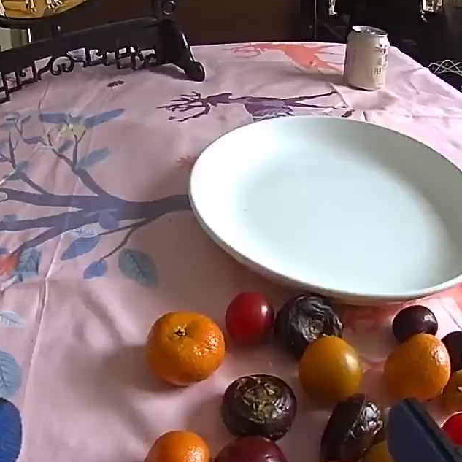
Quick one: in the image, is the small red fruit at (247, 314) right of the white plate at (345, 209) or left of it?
left

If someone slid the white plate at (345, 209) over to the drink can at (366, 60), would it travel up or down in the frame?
up

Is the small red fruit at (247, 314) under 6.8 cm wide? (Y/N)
Y

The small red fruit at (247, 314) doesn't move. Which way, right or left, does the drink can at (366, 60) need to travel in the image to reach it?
left

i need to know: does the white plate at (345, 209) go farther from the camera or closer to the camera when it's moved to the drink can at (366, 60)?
farther

